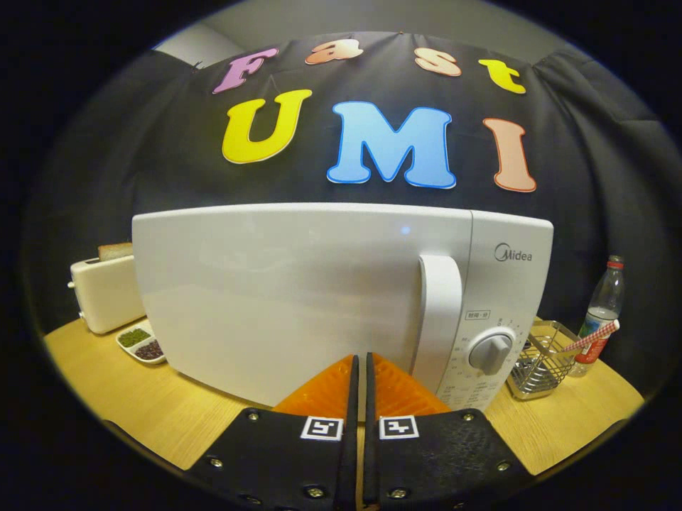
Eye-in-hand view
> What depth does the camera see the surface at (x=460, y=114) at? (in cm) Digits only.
52.2
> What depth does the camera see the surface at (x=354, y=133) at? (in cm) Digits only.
57.2
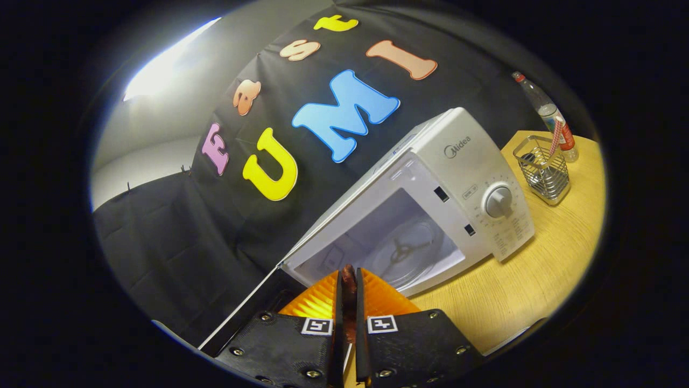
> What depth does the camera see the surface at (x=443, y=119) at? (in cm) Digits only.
14.5
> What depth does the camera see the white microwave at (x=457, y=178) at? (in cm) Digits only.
15.2
